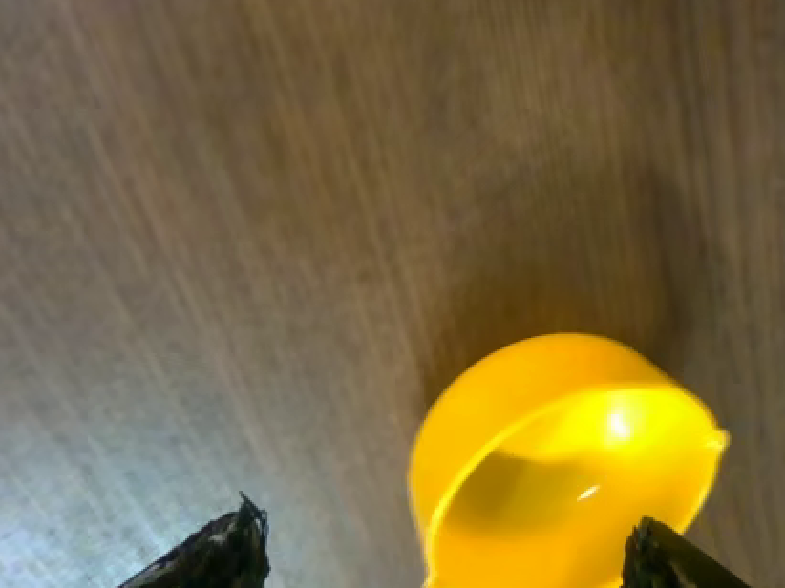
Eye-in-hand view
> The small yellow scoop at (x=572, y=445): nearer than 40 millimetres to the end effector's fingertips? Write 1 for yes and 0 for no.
0
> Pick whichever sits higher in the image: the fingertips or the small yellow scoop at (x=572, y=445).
the small yellow scoop at (x=572, y=445)
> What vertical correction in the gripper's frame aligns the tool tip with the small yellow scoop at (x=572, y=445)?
down by 23 millimetres
